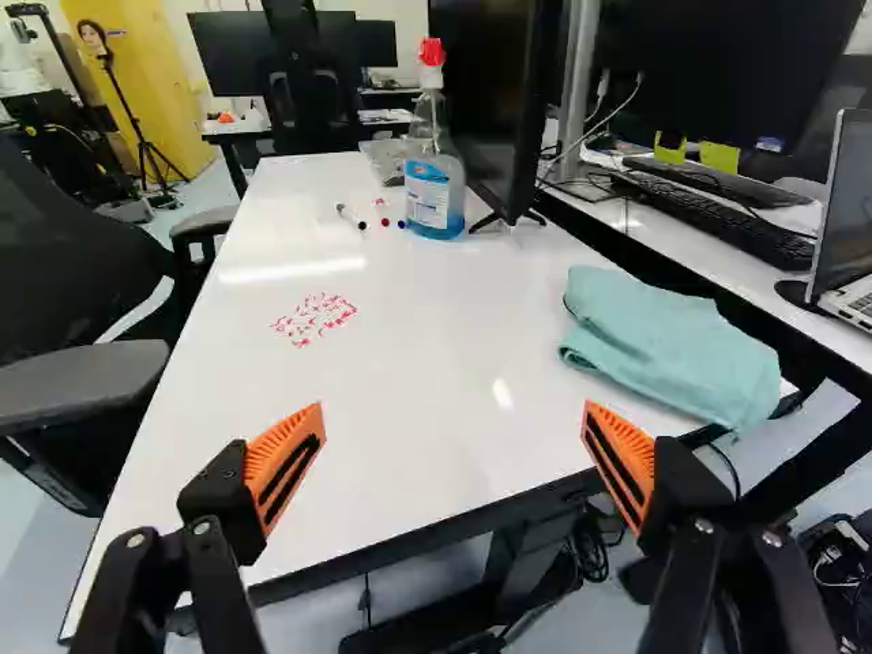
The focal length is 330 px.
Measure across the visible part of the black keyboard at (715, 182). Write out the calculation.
Real span ≈ 41.1 cm
Edge pixels: (633, 157), (791, 205)
Apparent span = √((791 − 633)² + (205 − 157)²) = 165 px
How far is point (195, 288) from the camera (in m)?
0.649
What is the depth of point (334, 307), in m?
0.421
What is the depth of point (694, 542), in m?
0.098
